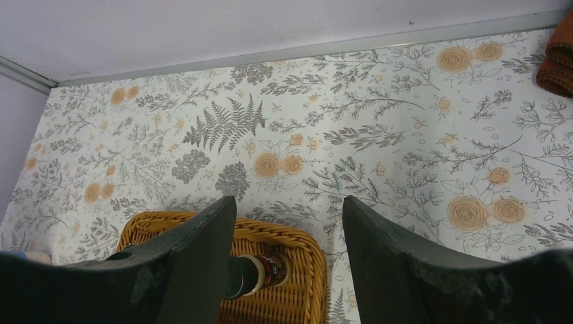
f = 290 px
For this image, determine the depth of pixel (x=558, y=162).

Roughly 31.2 cm.

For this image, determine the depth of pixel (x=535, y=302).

Roughly 3.6 cm.

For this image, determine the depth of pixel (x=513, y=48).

Roughly 36.1 cm.

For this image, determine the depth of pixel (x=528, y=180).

Roughly 31.7 cm.

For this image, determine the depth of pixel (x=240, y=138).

Roughly 46.4 cm.

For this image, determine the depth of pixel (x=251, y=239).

Roughly 39.0 cm.

